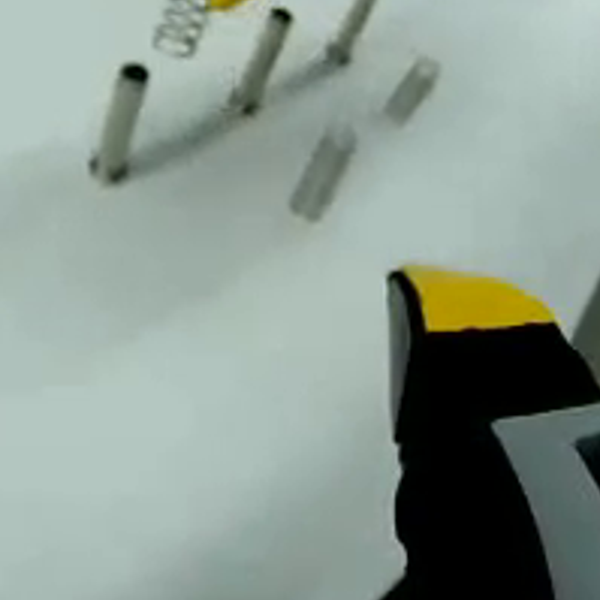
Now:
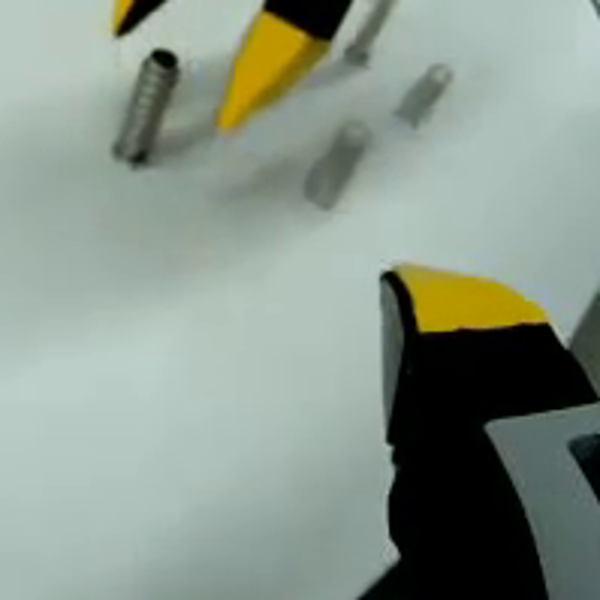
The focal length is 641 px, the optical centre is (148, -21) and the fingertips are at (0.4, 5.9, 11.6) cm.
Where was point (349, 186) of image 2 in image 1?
[336, 193]
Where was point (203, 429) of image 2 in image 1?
[196, 449]
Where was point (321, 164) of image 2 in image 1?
[306, 173]
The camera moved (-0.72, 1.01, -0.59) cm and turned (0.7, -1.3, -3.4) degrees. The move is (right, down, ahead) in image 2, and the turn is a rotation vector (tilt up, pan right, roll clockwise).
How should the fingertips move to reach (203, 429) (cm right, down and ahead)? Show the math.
Match in image 1: (196, 449)
Lens distortion: too large to triangulate
Estimated depth: about 17.3 cm
Right of the camera: about 1.8 cm
Down from the camera: about 14.9 cm
From the fingertips = (right, down, depth) - fingertips = (1.8, 14.9, 17.3) - (0.4, 5.9, 11.6) = (1.4, 9.0, 5.7) cm
Is that point where the fingertips would close? no
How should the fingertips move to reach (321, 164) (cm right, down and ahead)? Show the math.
Match in image 1: (306, 173)
Lens distortion: noticeable, but triangulation still works here
With the camera's turn undone = (306, 173) rotated by (-0.7, 1.3, 3.4) degrees = (310, 192)
Parallax in y = 192 - 164 = 28 px
Pixels from centre = 192 - (-21) = 213 px
Depth = (focal length * move down - pixels from centre * move ahead) / parallax = (641 * 1.01 - 213 * (-0.59)) / 28 = (647.41 - (-125.67)) / 28 = 773.08 / 28 = 27.6 cm
Right of the camera: about 7.9 cm
Down from the camera: about 8.4 cm
From the fingertips = (right, down, depth) - fingertips = (7.9, 8.4, 27.6) - (0.4, 5.9, 11.6) = (7.5, 2.5, 16.0) cm
Is that point where the fingertips would close? no
